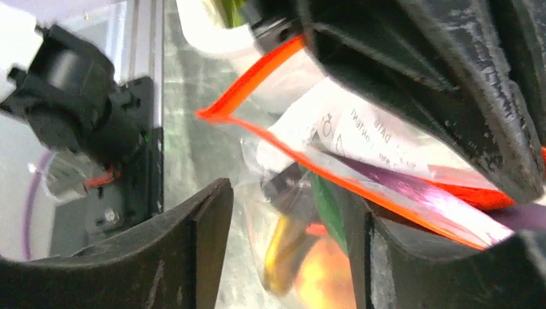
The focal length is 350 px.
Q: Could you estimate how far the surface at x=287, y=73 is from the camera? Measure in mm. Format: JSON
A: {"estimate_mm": 312}
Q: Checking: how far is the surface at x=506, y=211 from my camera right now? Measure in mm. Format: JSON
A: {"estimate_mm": 142}
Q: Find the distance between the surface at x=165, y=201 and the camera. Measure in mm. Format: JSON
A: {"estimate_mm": 378}
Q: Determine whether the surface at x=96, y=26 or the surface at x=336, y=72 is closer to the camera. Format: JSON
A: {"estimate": "surface at x=336, y=72"}
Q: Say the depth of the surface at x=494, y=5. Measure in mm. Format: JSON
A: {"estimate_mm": 74}
